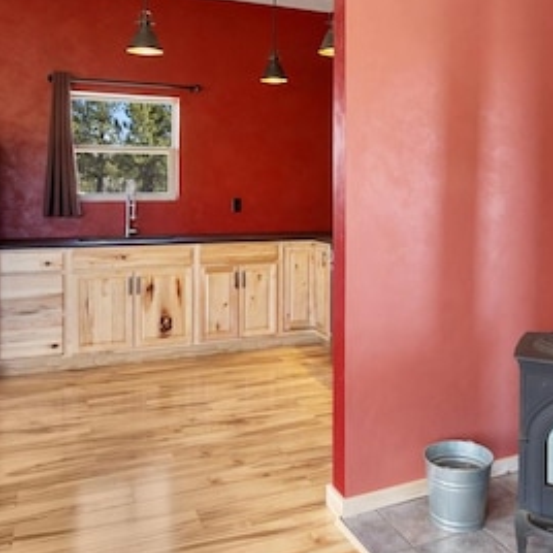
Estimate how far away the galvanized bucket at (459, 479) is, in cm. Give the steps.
Edge pixels: (458, 439), (458, 532)
Real size ≈ 34.8 cm
Size in the image = 532 - 439 = 93 px
Focal length ≈ 620 px
Distance from the camera = focal length * real size / size in the image = 620 * 34.8 / 93 = 232.0 cm
